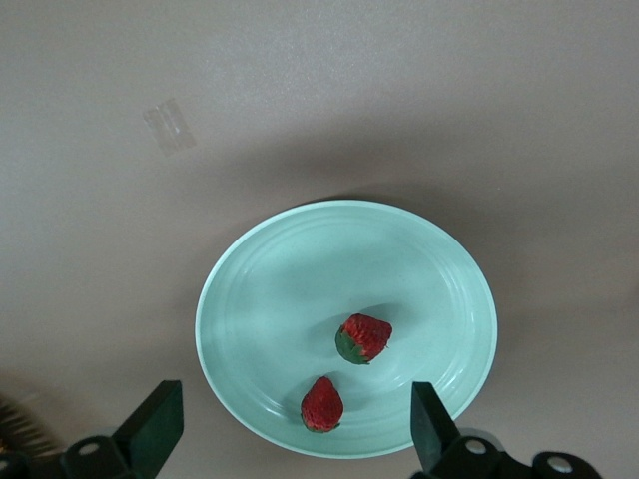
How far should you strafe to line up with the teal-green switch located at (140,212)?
I can't see the teal-green switch here.

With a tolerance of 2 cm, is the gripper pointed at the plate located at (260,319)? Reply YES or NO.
NO

